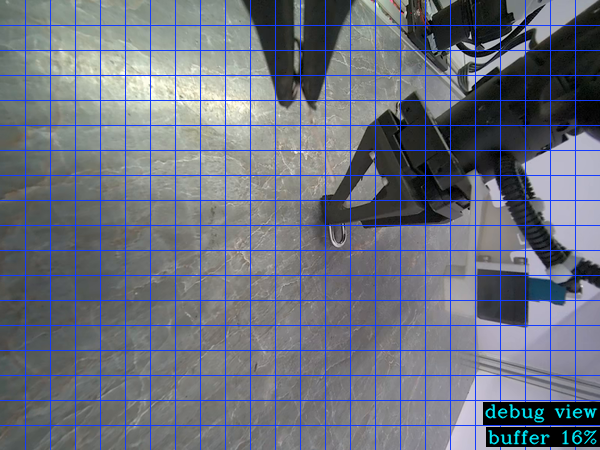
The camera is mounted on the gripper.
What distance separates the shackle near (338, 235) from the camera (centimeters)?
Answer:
27 cm
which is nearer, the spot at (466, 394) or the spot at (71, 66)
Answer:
The spot at (71, 66)
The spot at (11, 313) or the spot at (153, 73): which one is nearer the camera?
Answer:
The spot at (11, 313)
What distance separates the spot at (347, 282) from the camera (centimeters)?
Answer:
28 cm
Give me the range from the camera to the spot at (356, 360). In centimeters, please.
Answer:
28 cm
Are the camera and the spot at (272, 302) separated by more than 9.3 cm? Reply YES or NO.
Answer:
YES
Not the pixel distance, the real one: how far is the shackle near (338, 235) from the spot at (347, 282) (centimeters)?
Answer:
5 cm
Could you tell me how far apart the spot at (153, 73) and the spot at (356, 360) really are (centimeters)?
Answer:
30 cm
